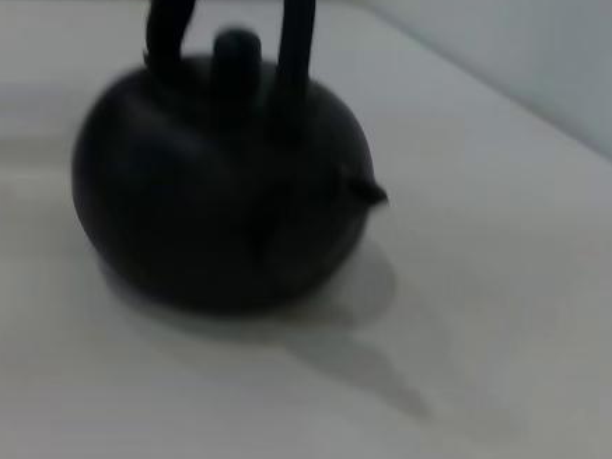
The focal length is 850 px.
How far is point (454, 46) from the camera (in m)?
0.696
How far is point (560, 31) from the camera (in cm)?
57.6
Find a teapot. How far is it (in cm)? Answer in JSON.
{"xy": [219, 192], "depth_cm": 31.8}
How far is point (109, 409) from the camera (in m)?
0.307
